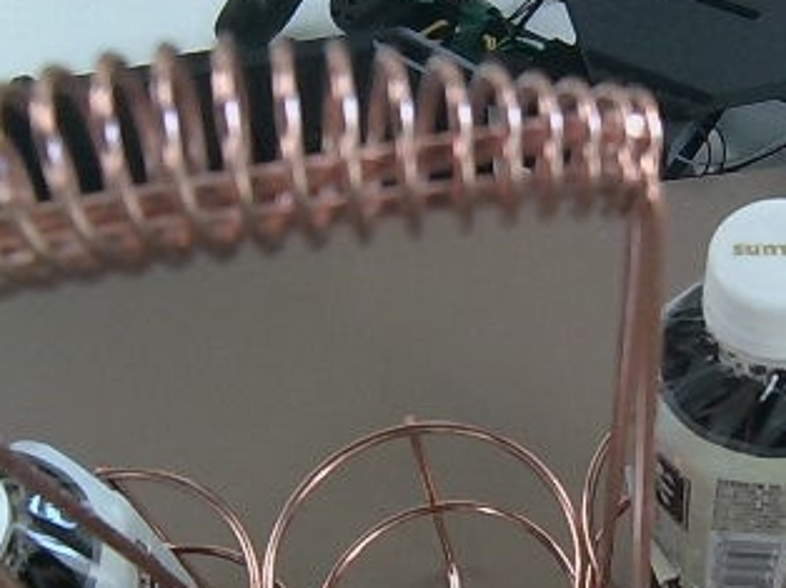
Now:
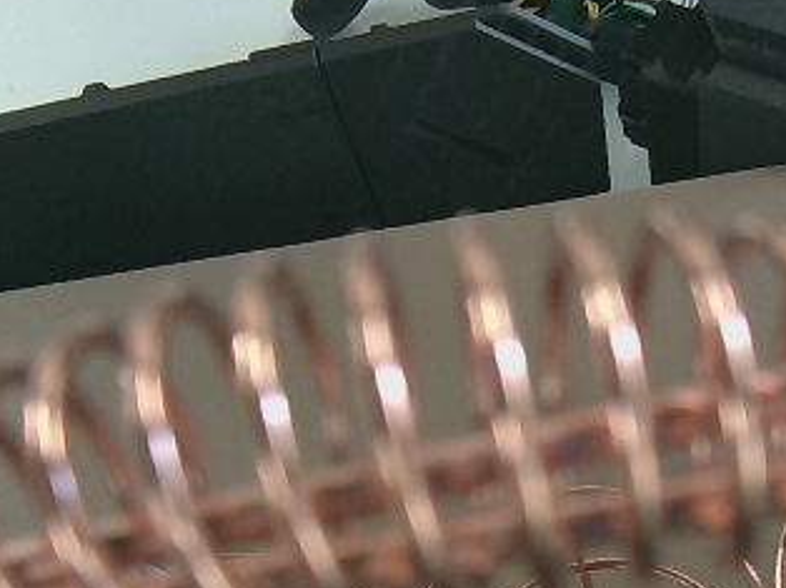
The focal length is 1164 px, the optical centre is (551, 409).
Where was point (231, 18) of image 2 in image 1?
[156, 33]
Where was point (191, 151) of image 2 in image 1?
hidden
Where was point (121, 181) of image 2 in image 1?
hidden
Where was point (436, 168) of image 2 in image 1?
hidden
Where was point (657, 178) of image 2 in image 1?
hidden
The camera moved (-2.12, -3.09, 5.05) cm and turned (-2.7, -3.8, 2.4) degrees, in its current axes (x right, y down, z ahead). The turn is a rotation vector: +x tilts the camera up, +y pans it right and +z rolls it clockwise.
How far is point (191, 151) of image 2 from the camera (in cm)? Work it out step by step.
In image 1: hidden, so can't triangulate
Depth: about 47.2 cm
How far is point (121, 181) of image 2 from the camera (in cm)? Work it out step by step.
In image 1: hidden, so can't triangulate
Depth: about 47.8 cm
